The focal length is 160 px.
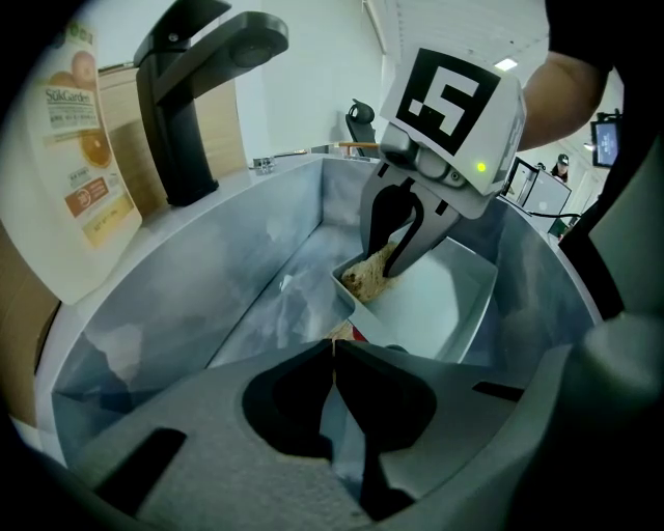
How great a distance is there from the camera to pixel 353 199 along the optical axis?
0.937 feet

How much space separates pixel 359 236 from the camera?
0.981 feet

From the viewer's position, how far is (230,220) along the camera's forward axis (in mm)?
127

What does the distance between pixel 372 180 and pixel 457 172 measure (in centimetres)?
8.3

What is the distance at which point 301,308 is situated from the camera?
191 millimetres

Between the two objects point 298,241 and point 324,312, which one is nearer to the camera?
point 324,312

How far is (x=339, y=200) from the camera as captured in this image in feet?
0.974

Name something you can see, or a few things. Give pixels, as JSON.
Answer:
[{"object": "black faucet", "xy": [178, 124]}, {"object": "orange-labelled pouch", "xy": [87, 157]}]

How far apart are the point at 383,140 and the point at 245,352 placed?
23.8cm

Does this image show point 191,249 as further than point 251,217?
No

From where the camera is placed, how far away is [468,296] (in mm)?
183

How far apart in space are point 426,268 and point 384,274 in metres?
0.112

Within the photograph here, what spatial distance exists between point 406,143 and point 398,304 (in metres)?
0.170

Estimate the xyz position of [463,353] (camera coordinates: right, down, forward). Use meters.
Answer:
(0.117, 0.080, 0.103)

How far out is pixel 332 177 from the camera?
270 mm

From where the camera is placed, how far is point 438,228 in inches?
4.45

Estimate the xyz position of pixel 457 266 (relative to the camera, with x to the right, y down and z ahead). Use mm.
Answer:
(203, 5, 213)

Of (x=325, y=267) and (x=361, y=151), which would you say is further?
(x=361, y=151)
